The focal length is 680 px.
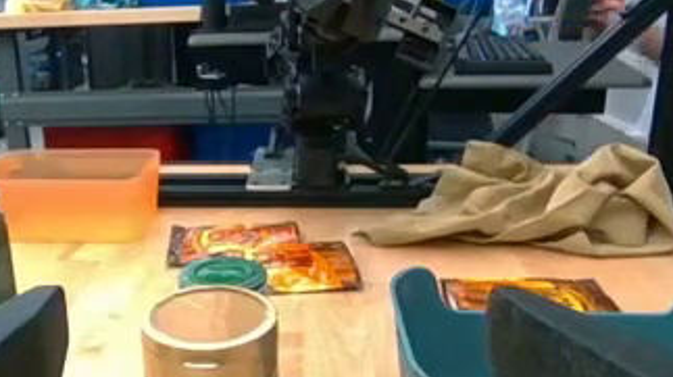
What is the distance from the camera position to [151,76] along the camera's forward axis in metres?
2.671

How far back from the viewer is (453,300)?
531mm

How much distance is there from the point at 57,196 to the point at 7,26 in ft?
6.130

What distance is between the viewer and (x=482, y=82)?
123.9 centimetres

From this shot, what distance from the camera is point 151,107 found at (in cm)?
236.4

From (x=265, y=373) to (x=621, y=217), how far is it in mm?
494

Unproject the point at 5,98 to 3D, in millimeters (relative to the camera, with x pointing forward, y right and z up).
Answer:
(2339, -1223, 335)

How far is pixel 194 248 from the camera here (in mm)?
625

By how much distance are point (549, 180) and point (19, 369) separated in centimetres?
66.8

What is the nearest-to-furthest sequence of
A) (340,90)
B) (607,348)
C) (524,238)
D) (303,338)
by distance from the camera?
(607,348) < (303,338) < (524,238) < (340,90)

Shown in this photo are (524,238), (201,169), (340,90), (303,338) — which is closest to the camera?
(303,338)

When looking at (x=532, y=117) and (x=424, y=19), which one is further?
(x=532, y=117)

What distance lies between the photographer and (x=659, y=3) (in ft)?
2.400

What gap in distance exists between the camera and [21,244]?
0.638 metres

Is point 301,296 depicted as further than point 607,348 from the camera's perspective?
Yes

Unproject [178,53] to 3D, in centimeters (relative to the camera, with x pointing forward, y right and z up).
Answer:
(252.4, -60.5, 51.5)

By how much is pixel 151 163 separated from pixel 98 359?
0.957 feet

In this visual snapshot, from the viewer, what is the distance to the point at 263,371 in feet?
0.892

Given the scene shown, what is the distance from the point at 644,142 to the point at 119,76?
2228 mm

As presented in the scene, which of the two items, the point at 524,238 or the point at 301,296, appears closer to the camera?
the point at 301,296

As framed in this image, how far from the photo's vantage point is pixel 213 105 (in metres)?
2.325

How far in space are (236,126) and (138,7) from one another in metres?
0.553

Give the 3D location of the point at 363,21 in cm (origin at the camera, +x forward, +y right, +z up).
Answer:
(55.0, 1.9, 13.1)
